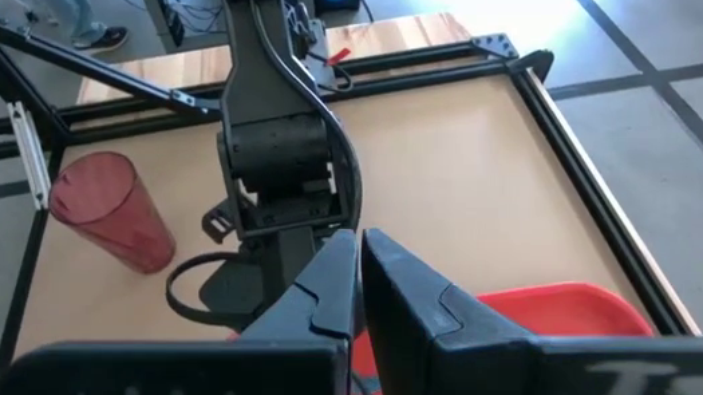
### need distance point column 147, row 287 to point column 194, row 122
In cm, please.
27.4 centimeters

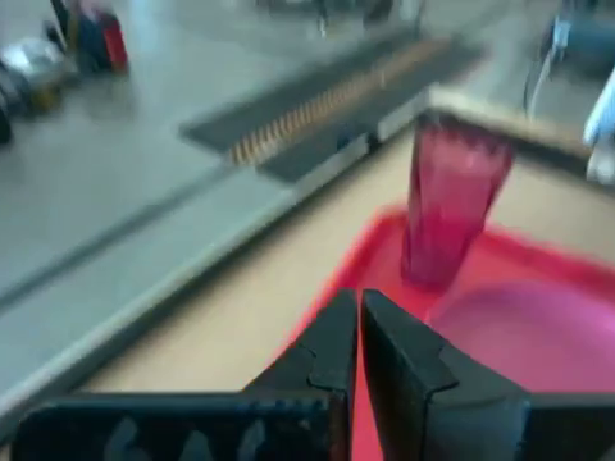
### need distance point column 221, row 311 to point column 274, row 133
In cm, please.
223.8 centimeters

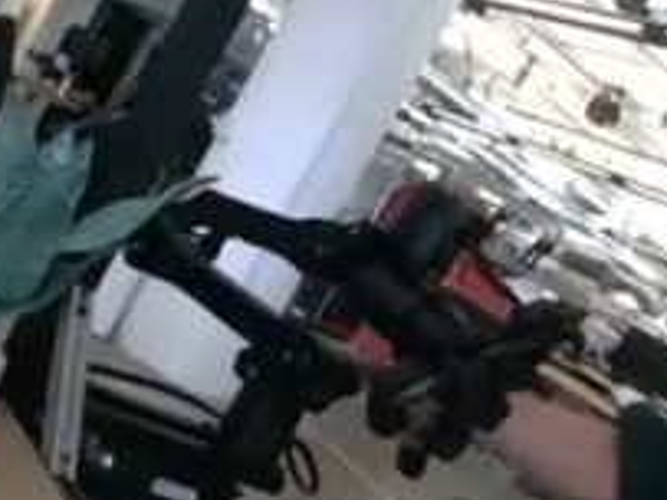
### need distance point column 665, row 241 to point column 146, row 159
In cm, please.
446.1 centimeters

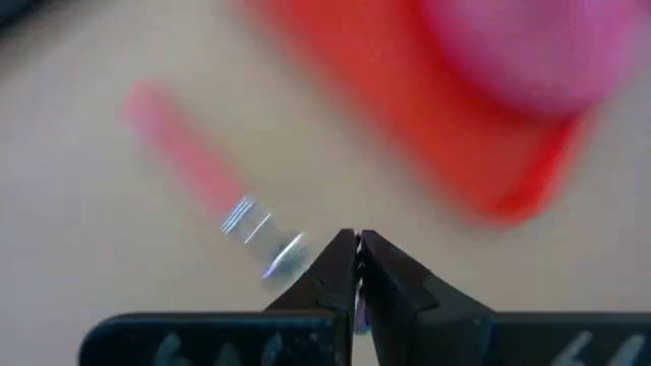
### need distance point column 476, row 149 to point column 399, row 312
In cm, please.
30.1 centimeters

